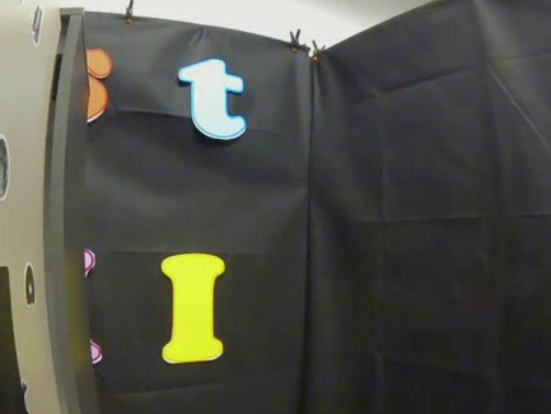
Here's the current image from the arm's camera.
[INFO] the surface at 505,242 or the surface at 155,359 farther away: The surface at 155,359.
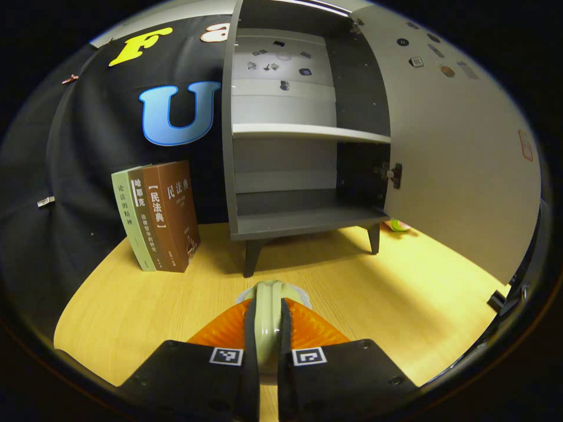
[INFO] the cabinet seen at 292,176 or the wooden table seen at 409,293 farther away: The cabinet.
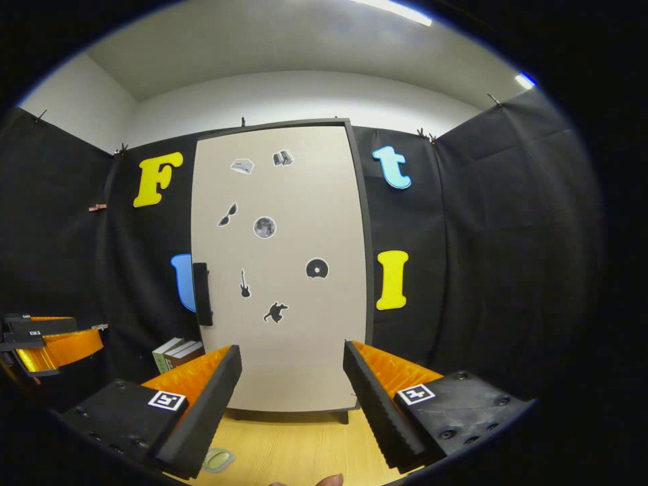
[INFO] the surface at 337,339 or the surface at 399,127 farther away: The surface at 399,127.
